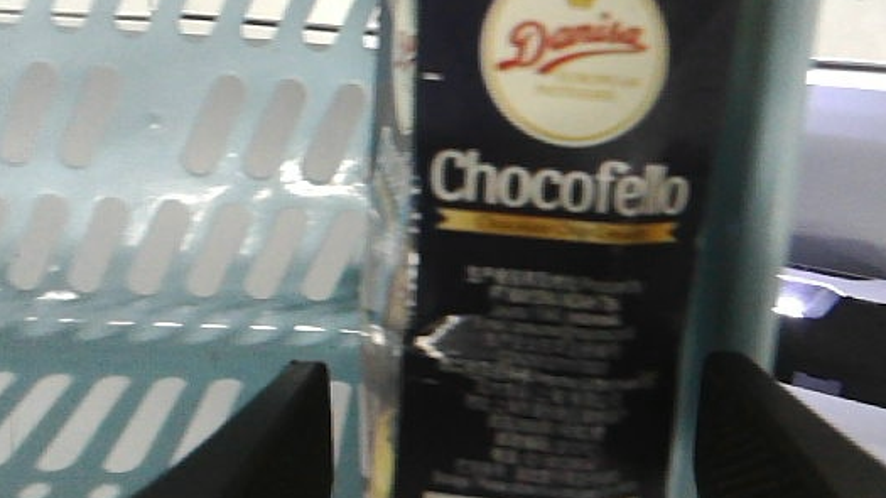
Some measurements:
Check: the basket lies to the left of the end effector? Write 1 for yes and 0 for no.
1
How much approach distance remains between the fingertips and the basket?
13.5 centimetres
From the gripper's perspective, how far above or below its aim is the basket?
3.8 centimetres up
